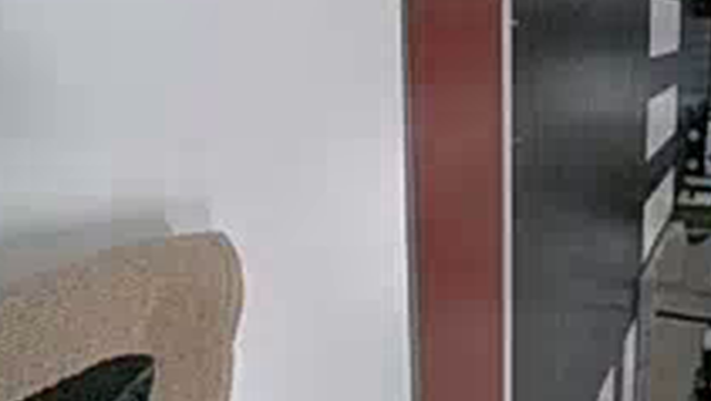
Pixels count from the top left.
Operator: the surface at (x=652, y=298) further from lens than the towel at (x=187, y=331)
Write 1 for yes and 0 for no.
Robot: 1
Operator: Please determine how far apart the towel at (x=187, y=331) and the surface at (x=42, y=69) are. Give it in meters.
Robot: 0.123 meters or so.
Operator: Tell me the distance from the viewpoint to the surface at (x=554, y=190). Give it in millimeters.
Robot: Around 3982 millimeters.
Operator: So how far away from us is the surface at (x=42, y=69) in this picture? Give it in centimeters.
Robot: Looks like 29.5 centimeters.
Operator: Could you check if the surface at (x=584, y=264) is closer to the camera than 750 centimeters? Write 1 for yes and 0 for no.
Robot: 1
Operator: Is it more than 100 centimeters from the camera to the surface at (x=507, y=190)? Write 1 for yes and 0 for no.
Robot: 1
